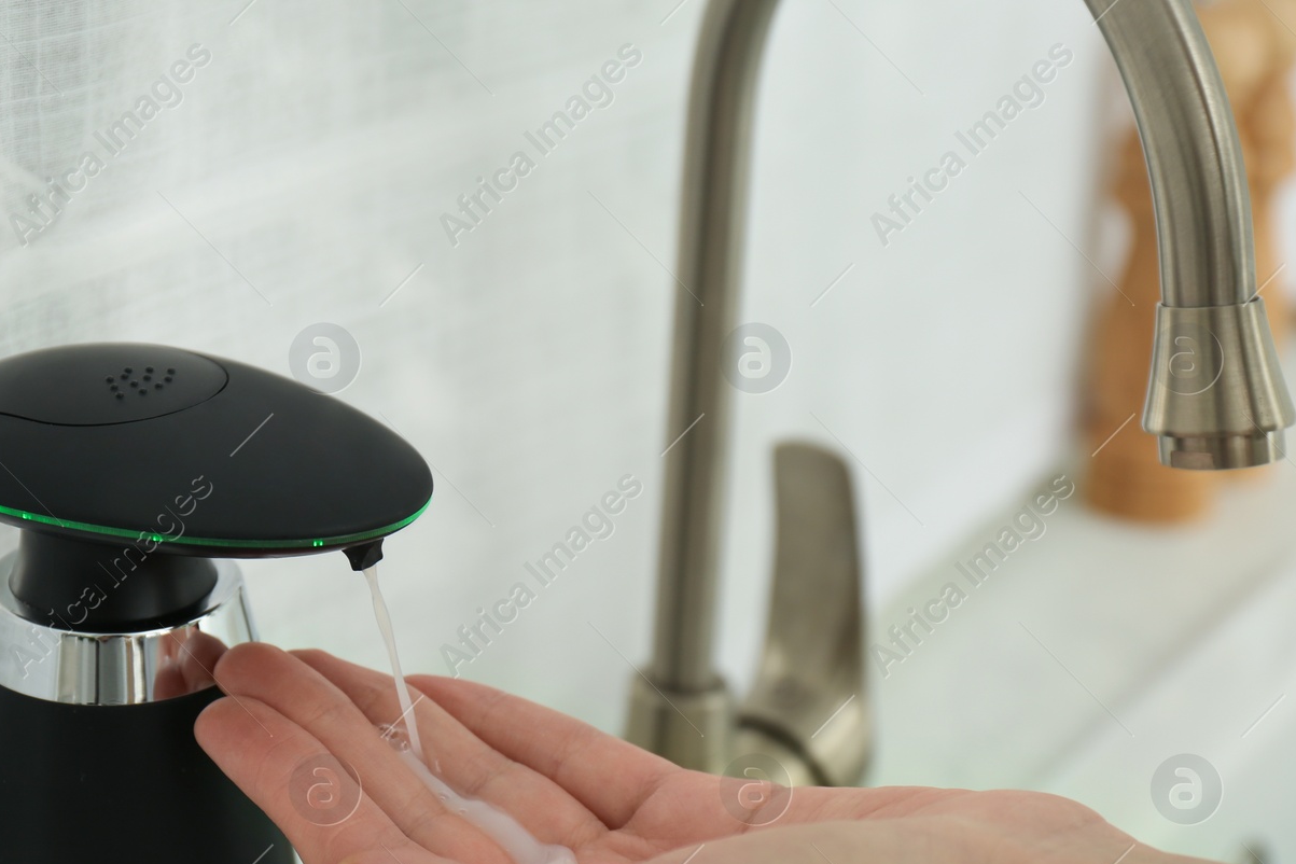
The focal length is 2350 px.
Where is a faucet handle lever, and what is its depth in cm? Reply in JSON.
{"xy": [812, 621], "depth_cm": 71.5}
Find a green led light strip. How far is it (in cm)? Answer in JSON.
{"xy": [204, 542], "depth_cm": 43.8}
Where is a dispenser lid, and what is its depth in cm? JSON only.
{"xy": [164, 451], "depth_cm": 44.8}
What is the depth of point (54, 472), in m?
0.442
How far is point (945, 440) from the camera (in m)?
0.905
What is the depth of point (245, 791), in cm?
48.4
